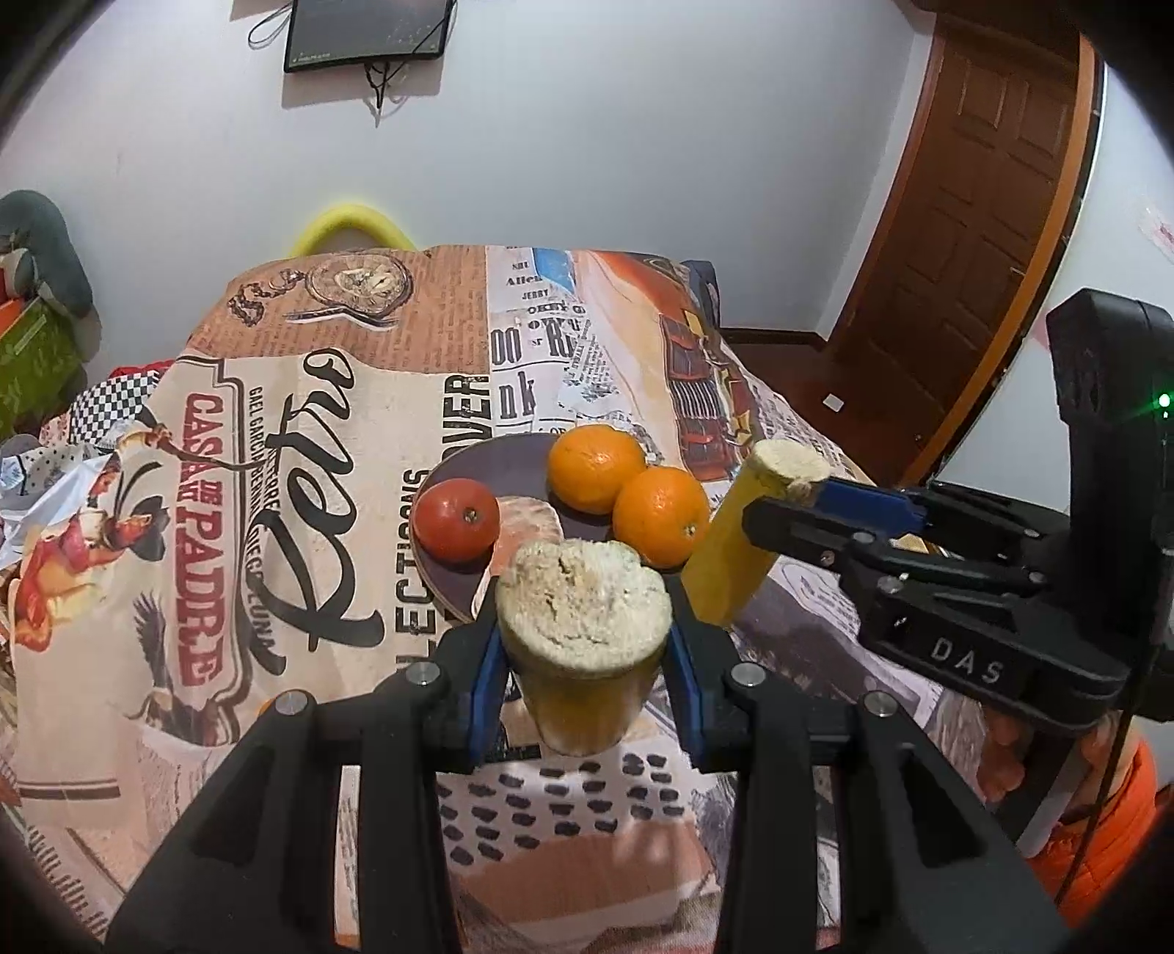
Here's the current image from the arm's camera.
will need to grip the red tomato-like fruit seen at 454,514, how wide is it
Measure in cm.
4.9

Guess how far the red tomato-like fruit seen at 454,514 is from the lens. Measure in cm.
23.0

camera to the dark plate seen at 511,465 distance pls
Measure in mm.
324

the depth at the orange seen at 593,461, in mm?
290

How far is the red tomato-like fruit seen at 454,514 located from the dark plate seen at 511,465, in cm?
9.9

